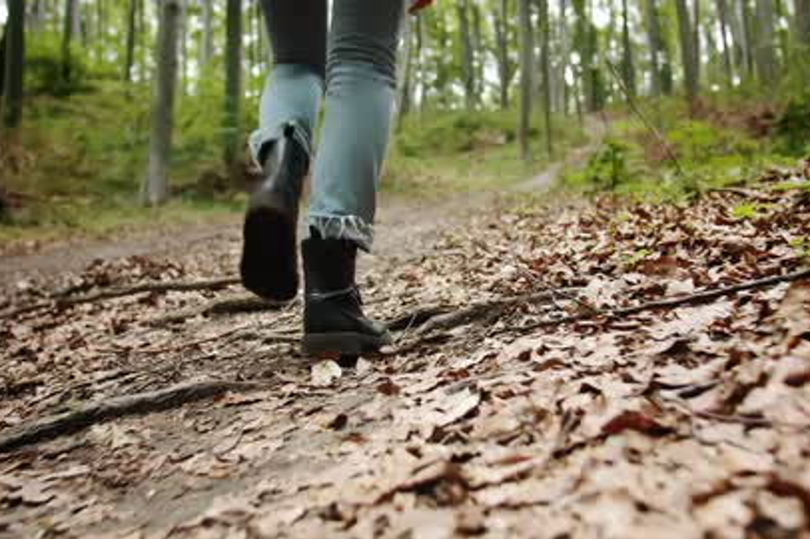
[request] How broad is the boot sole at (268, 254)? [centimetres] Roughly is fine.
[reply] About 11 cm
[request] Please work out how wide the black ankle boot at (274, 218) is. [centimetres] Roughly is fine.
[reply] About 9 cm
